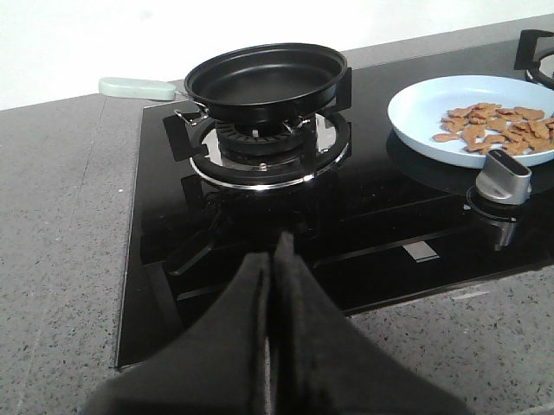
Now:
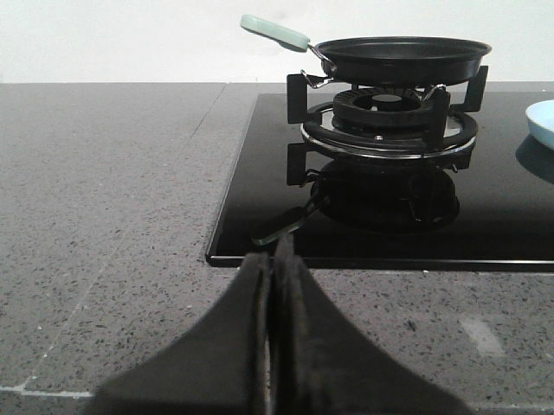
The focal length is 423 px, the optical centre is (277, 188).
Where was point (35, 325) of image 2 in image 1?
out of view
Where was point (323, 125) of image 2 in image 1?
[210, 155]
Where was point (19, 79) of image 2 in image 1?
out of view
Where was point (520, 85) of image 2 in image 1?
[391, 47]
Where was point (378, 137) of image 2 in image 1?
[263, 166]
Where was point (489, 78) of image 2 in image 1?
[363, 43]
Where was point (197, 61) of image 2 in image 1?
[68, 76]
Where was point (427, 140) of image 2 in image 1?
[304, 166]
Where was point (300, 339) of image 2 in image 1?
on the gripper
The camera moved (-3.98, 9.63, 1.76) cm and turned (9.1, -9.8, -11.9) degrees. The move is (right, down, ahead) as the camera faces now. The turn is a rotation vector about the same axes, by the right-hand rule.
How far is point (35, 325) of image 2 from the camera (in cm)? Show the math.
In image 1: out of view, so can't triangulate
Depth by eye ≈ 21.0 cm
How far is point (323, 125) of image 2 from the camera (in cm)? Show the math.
In image 1: (210, 155)
Lens distortion: small
With the camera's turn undone = (210, 155) rotated by (-9.1, 9.8, 11.9) degrees = (284, 217)
Parallax in y = 217 - 125 = 92 px
Pixels from centre = 217 - 188 = 29 px
Depth = (focal length × move down - pixels from centre × move ahead) / parallax = (423 × 9.63 - 29 × 1.76) / 92 = (4073.49 - 51.04) / 92 = 4022.45 / 92 = 43.7 cm
